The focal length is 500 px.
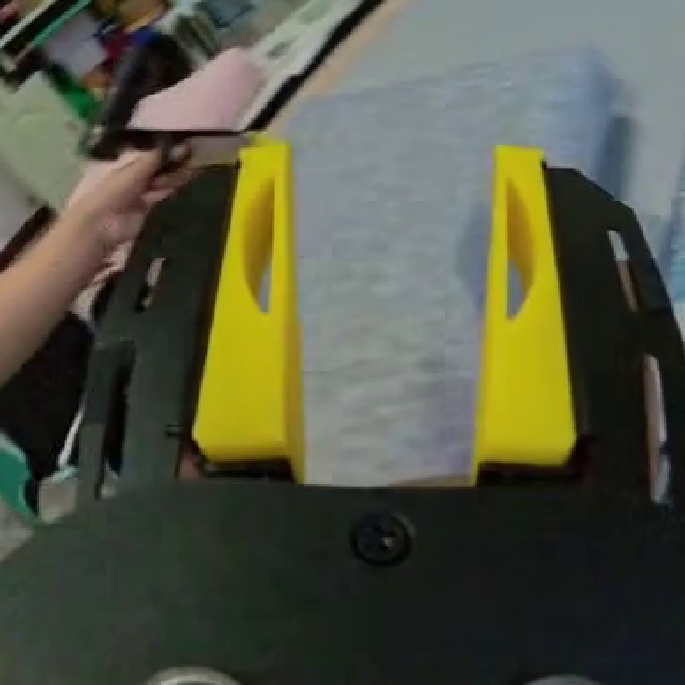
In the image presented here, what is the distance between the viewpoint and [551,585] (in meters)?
0.051

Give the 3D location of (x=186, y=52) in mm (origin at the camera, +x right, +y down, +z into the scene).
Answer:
(-825, -1378, 2141)

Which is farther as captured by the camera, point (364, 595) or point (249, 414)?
point (249, 414)

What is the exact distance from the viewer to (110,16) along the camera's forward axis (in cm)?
220.1

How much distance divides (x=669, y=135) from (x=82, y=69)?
2895 mm

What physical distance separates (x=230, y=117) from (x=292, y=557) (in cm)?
71.7

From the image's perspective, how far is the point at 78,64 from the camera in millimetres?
2236

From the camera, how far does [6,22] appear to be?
72.29 inches

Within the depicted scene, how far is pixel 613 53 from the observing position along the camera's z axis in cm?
34.1

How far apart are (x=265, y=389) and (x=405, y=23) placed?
0.663 meters

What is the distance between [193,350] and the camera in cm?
8.0

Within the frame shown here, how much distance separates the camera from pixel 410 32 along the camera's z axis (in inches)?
21.58

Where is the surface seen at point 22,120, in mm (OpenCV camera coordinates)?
(-1598, -929, 2012)

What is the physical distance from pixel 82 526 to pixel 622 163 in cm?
35.5

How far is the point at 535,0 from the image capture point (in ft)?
1.442

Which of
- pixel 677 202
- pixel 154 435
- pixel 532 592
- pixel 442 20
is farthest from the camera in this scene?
pixel 442 20

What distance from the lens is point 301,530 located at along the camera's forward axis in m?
0.057

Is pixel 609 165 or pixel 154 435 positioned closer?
pixel 154 435

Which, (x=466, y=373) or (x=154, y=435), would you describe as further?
(x=466, y=373)

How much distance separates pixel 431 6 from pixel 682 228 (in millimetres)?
499

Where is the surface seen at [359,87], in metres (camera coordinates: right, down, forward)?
(0.017, -0.299, 0.540)

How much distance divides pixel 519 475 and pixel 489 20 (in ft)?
1.858

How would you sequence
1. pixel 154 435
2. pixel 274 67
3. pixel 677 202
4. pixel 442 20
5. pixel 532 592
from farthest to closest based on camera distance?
1. pixel 274 67
2. pixel 442 20
3. pixel 677 202
4. pixel 154 435
5. pixel 532 592
